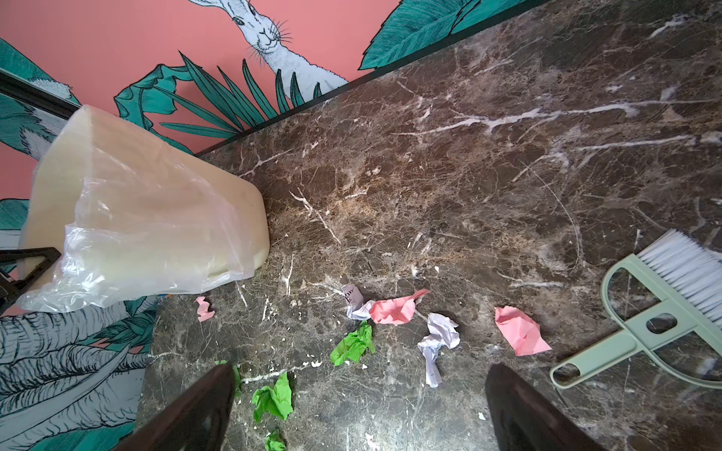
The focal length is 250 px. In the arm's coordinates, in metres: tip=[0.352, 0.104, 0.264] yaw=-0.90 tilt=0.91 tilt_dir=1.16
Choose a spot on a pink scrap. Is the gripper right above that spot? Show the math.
Pink scrap: at (392, 311)
Going straight down, the gripper lands at: (464, 338)
Offset right in the image ~ -0.087 m
Offset up in the image ~ 0.030 m
Image right, in the arm's axes = (cos(yaw), sin(yaw)) = (cos(-0.90), sin(-0.90)) = (0.622, -0.783)
Image up, in the arm's axes = (-sin(yaw), cos(yaw)) = (0.783, 0.622)
Move = offset right * image right + offset up * image up = -0.087 * (0.622, -0.783) + 0.030 * (0.783, 0.622) = (-0.031, 0.087) m
Goal = tip + move = (0.352, 0.104) + (-0.031, 0.087) = (0.321, 0.191) m
Distance to move = sqrt((-0.031)**2 + 0.087**2) = 0.092 m
Lined up (within 0.02 m)? 0.092 >= 0.02, so no
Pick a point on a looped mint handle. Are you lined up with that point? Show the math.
Looped mint handle: at (633, 340)
Going straight down, the gripper lands at: (464, 338)
Offset right in the image ~ 0.144 m
Offset up in the image ~ 0.002 m
Image right, in the arm's axes = (cos(yaw), sin(yaw)) = (cos(-0.90), sin(-0.90)) = (0.622, -0.783)
Image up, in the arm's axes = (-sin(yaw), cos(yaw)) = (0.783, 0.622)
Move = offset right * image right + offset up * image up = 0.144 * (0.622, -0.783) + 0.002 * (0.783, 0.622) = (0.091, -0.112) m
Goal = tip + move = (0.352, 0.104) + (0.091, -0.112) = (0.443, -0.008) m
Distance to move = sqrt(0.091**2 + (-0.112)**2) = 0.144 m
Lined up (within 0.02 m)? 0.144 >= 0.02, so no
